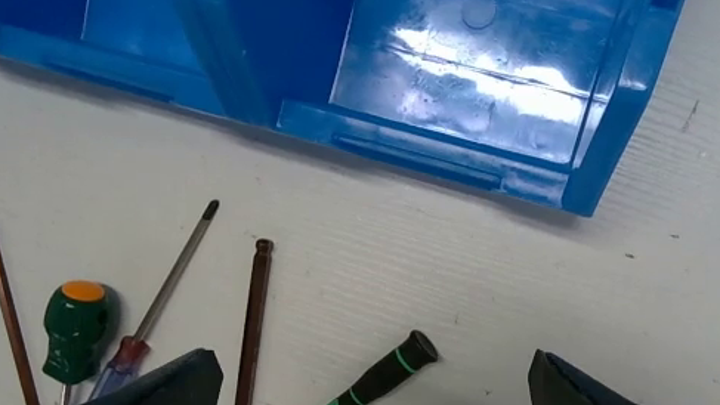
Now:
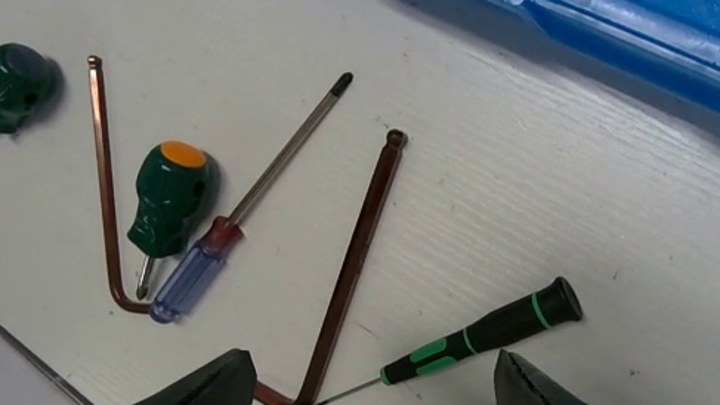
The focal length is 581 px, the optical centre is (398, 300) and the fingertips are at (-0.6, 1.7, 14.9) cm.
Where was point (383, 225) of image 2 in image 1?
[268, 316]
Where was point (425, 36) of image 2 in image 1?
[270, 162]
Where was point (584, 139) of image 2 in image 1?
[409, 220]
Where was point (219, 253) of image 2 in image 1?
[130, 368]
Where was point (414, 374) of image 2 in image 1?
out of view
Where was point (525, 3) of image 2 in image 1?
[332, 141]
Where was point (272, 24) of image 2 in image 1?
[143, 170]
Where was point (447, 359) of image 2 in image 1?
out of view
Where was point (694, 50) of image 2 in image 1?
[454, 158]
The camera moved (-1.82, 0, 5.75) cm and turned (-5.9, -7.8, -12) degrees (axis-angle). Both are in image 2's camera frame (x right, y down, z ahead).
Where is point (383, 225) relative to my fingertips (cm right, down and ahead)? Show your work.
Match in image 1: (268, 316)
Lens distortion: small
With the camera's turn undone = (268, 316) rotated by (5.9, 7.8, 12) degrees = (354, 238)
Shift in x = 354 - 383 = -29 px
Pixels from centre = 354 - 398 = -44 px
Depth = (focal length × move right - pixels from centre × move ahead) / shift = (581 × (-1.82) - (-44) × 5.75) / (-29) = (-1057.42 - (-253)) / (-29) = -804.42 / (-29) = 27.7 cm
Right of the camera = (x - centre x) × depth / focal length = (383 - 398) × 27.7 / 581 = -0.7 cm
Down from the camera = (y - centre y) × depth / focal length = (225 - 300) × 27.7 / 581 = -3.6 cm
Offset = (right, down, depth) - fingertips = (-0.7, -3.6, 27.7) - (-0.6, 1.7, 14.9) = (-0.1, -5.3, 12.8) cm
Would closing now pinch that exact spot? no
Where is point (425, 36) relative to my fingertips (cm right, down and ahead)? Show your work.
Match in image 1: (270, 162)
Lens distortion: small
With the camera's turn undone = (270, 162) rotated by (5.9, 7.8, 12) degrees = (386, 84)
Shift in y = 84 - 36 = 48 px
Pixels from centre = 84 - 300 = -216 px
Depth = (focal length × move down - pixels from centre × move ahead) / shift = (581 × 0 - (-216) × 5.75) / 48 = (0 - (-1242)) / 48 = 1242 / 48 = 25.9 cm
Right of the camera = (x - centre x) × depth / focal length = (425 - 398) × 25.9 / 581 = 1.2 cm
Down from the camera = (y - centre y) × depth / focal length = (36 - 300) × 25.9 / 581 = -11.8 cm
Offset = (right, down, depth) - fingertips = (1.2, -11.8, 25.9) - (-0.6, 1.7, 14.9) = (1.8, -13.5, 11.0) cm
Would closing now pinch that exact spot? no
